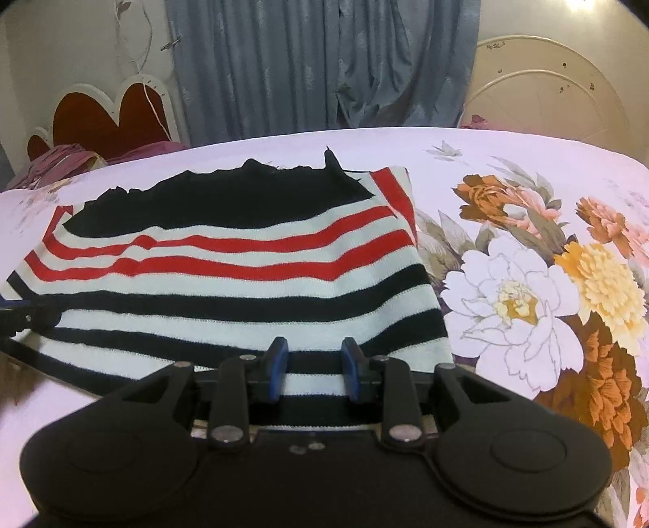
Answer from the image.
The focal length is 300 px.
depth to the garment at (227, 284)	19.5 centimeters
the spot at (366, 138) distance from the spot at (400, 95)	90.7 centimeters
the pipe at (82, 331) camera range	Not found
